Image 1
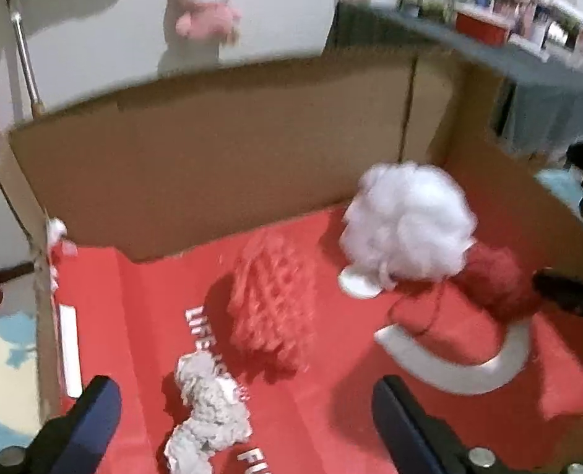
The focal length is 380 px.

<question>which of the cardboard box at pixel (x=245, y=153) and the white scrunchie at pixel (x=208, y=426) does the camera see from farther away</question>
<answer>the cardboard box</answer>
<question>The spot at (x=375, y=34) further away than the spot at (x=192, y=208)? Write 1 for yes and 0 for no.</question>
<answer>1</answer>
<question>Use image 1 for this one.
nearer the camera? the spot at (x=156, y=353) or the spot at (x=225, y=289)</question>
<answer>the spot at (x=156, y=353)</answer>
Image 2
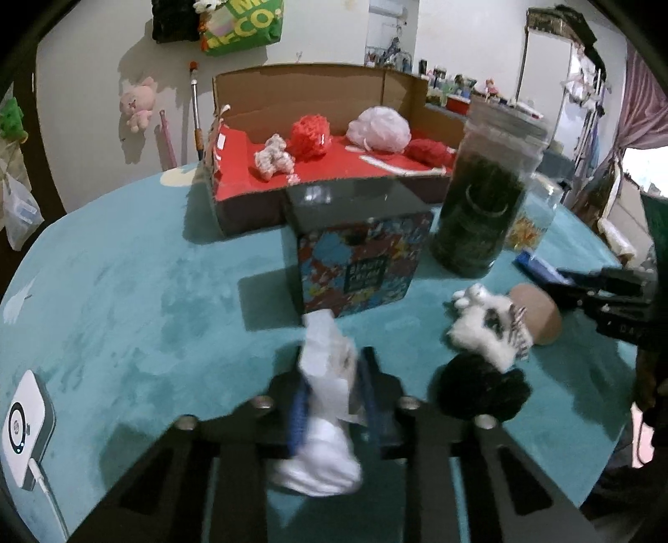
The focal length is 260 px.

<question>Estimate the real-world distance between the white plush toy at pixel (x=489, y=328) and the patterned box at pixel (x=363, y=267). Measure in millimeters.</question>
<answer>about 87 millimeters</answer>
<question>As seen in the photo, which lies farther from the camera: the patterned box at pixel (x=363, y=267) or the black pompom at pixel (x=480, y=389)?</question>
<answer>the patterned box</answer>
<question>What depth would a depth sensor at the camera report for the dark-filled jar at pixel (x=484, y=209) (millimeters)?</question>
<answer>about 136 millimeters</answer>
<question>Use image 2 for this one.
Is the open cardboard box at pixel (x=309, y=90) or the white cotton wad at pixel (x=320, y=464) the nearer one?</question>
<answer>the white cotton wad</answer>
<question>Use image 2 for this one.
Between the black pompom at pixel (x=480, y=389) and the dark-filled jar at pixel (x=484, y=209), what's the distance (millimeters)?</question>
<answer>about 108 millimeters</answer>
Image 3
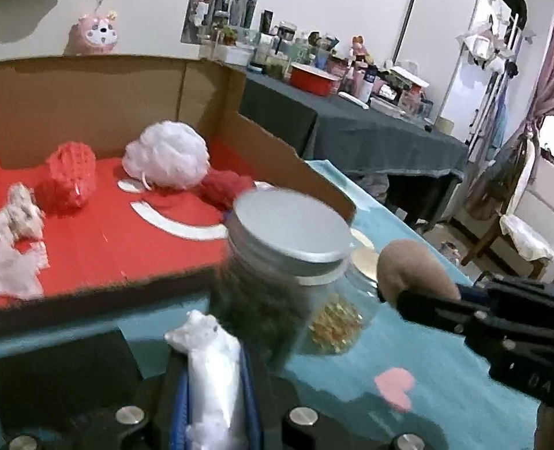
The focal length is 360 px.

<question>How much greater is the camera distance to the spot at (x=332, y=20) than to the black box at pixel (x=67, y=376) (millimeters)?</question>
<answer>about 1402 millimeters</answer>
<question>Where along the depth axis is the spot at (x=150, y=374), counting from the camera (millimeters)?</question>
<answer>about 200 millimeters</answer>
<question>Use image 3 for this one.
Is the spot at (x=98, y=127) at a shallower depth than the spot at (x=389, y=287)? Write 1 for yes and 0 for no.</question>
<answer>0</answer>
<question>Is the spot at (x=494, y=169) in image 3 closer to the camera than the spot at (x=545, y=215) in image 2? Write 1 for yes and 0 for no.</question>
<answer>0</answer>
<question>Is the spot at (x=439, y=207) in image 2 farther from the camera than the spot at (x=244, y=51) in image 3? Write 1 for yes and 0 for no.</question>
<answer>0</answer>
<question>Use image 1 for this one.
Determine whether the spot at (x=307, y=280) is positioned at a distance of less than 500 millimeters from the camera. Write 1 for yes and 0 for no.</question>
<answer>1</answer>
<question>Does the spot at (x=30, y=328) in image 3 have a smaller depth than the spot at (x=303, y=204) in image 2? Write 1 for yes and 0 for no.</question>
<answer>0</answer>
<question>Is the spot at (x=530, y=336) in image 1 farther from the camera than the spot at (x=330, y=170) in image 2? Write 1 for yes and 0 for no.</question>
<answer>0</answer>
